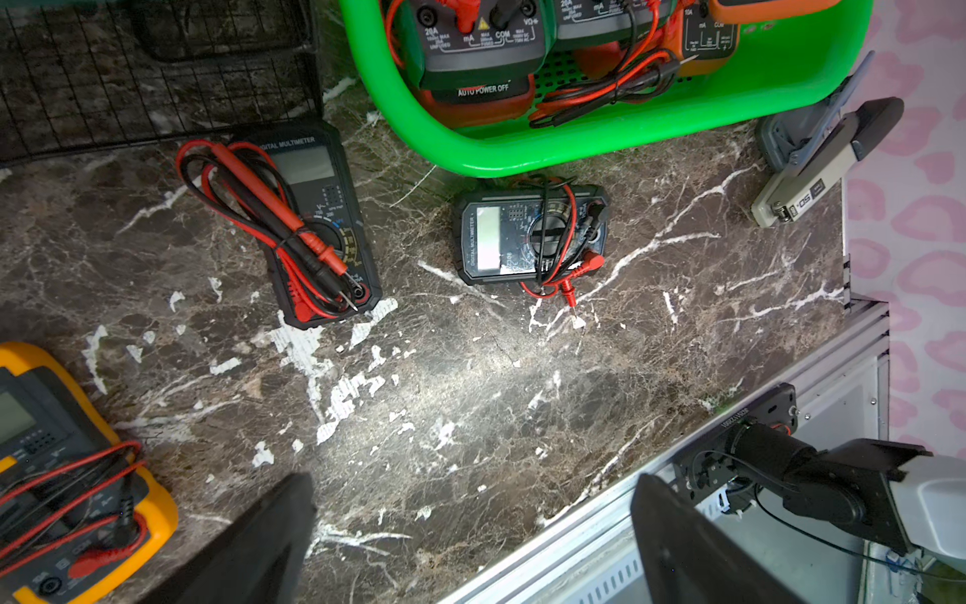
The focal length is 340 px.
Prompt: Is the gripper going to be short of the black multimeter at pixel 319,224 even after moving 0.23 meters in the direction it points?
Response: No.

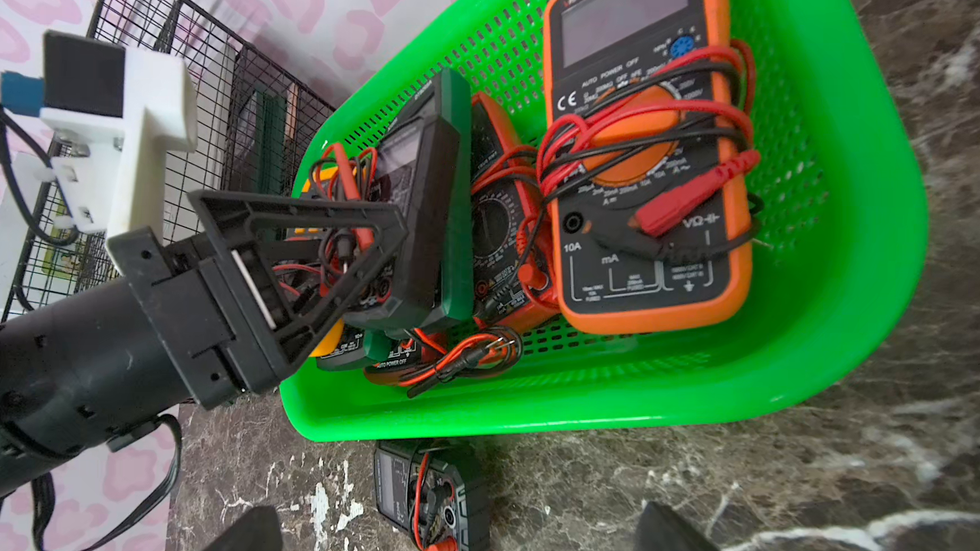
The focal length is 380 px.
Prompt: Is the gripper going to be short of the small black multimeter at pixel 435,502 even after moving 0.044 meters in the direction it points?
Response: Yes.

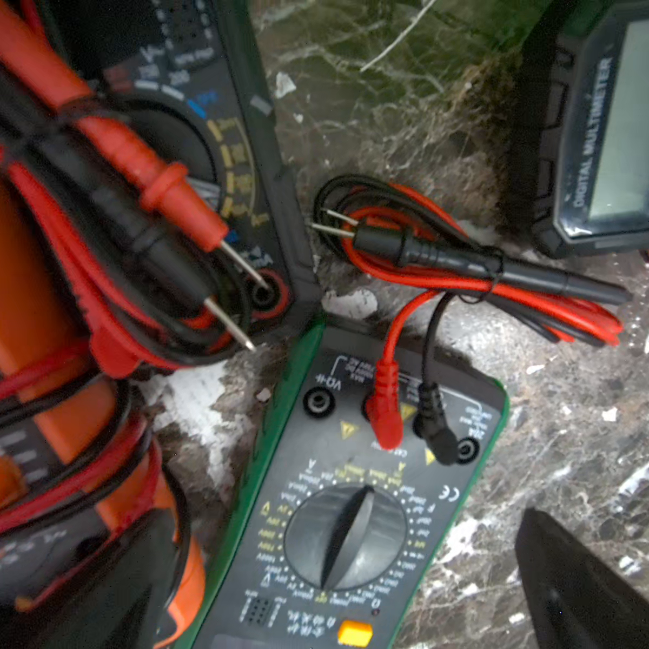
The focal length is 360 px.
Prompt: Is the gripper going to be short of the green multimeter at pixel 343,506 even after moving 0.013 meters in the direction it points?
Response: Yes.

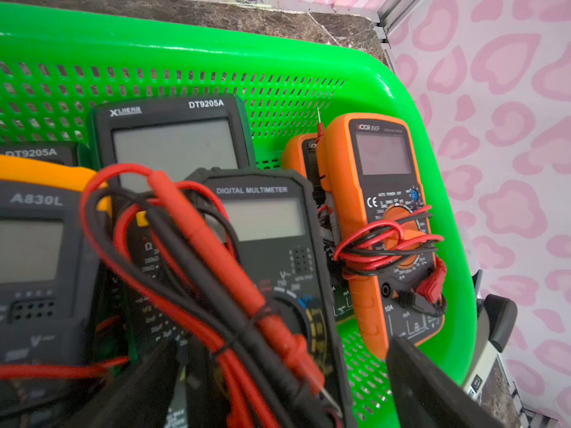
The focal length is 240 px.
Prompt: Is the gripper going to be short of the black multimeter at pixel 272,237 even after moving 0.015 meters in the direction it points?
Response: Yes.

